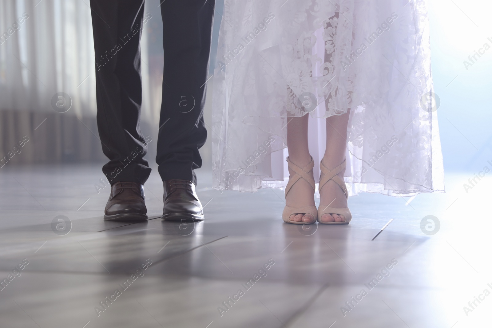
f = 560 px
Looking through the camera, the brown leather dress shoe @ x=126, y=202 is about 1.37 metres away.
Looking through the camera, the nude strappy high heel sandal @ x=289, y=186 is about 1.40 metres away.
Looking through the camera, the shoe sole @ x=127, y=217 is about 1.35 metres away.
Looking through the camera, the point at x=242, y=62 is about 1.38 metres away.
Looking through the camera, the ankle strap @ x=332, y=176 is about 1.39 metres away.
Looking through the camera, the point at x=302, y=202 is about 1.37 metres away.
